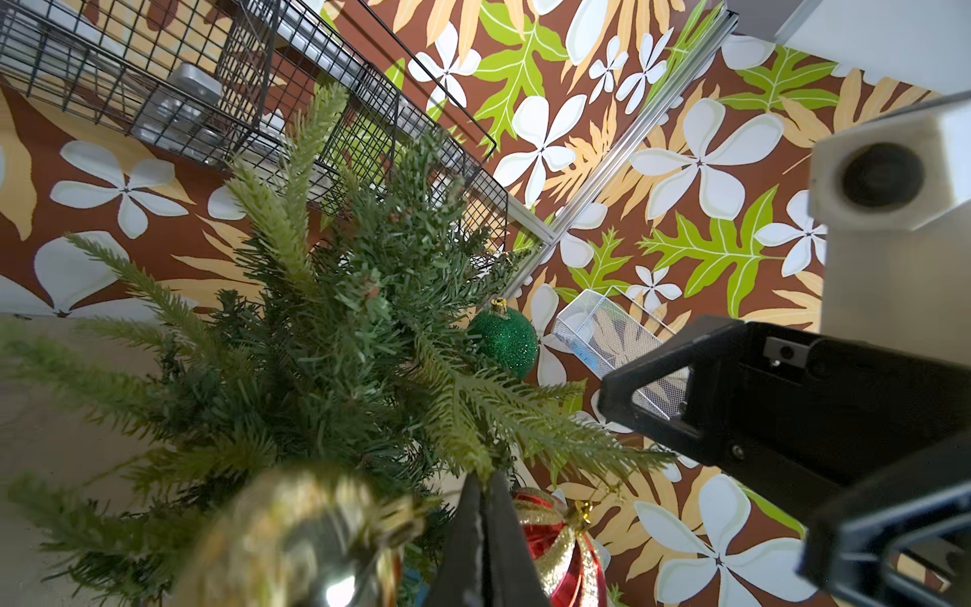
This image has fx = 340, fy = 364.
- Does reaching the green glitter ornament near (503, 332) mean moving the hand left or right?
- Right.
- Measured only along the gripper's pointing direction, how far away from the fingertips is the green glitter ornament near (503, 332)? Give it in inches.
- Approx. 5.6 inches.
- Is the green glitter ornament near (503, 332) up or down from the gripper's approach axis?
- Down.
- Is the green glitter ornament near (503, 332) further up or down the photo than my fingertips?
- Up.
